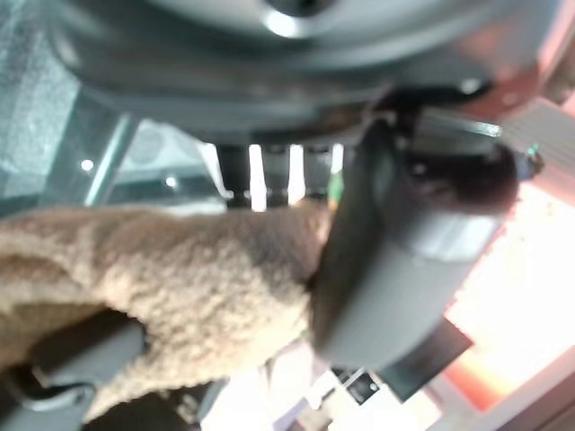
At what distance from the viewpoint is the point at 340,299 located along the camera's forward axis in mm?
65

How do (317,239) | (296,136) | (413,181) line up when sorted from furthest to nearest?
(317,239) > (296,136) > (413,181)

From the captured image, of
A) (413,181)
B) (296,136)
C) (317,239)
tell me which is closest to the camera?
(413,181)

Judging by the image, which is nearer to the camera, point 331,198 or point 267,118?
point 267,118

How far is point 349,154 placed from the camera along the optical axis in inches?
3.95

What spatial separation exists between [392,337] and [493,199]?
0.039m

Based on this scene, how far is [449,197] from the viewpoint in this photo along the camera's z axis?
4.5 cm

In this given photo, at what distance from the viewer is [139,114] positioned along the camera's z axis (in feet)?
0.208

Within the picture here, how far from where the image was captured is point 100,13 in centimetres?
4.2

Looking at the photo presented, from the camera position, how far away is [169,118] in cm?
6.6

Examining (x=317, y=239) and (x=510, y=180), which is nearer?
(x=510, y=180)

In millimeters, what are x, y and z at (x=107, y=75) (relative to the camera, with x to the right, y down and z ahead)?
(-38, -29, 53)

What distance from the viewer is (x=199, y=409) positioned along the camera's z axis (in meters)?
0.168

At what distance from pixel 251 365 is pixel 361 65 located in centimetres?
10.8

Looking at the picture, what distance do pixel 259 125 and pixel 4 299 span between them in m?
0.122

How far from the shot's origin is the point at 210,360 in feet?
0.328

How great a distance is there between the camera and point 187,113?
6.3cm

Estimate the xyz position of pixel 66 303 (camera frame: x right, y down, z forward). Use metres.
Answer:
(-0.090, 0.030, 0.104)

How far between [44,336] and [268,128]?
11.7 centimetres

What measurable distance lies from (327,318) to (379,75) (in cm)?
5.7

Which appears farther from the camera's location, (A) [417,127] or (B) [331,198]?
(B) [331,198]

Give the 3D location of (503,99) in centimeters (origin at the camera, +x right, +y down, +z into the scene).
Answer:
(3.9, -2.4, 5.2)

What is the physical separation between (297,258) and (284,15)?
70 millimetres
